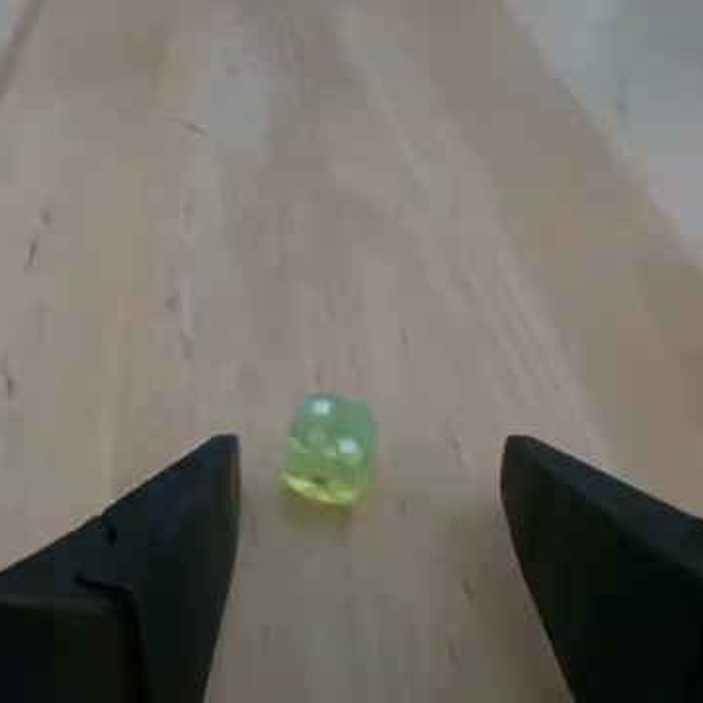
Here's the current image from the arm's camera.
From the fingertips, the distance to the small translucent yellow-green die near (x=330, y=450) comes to 9 millimetres.
